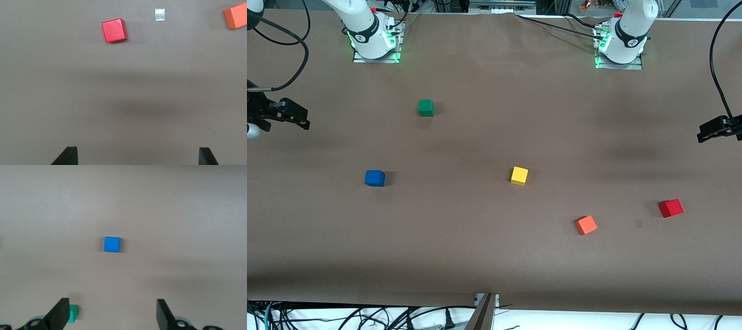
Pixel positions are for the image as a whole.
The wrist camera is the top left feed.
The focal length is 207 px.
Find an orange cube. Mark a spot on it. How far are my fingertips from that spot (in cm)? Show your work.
Where the fingertips would meet: pixel (138, 152), depth ≈ 16.4 cm
Orange cube: pixel (239, 15), depth ≈ 48.1 cm
Forward = object depth − fingertip depth = 48.1 − 16.4 = 31.7 cm
Right of the fingertips ≈ 21.5 cm
Down from the fingertips ≈ -20.0 cm
Total distance = √(forward² + right² + down²) = √(31.7² + 21.5² + (-20.0)²) = 43.2 cm
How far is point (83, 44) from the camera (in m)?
0.541
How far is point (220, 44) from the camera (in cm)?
54.1
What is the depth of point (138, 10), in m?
0.525
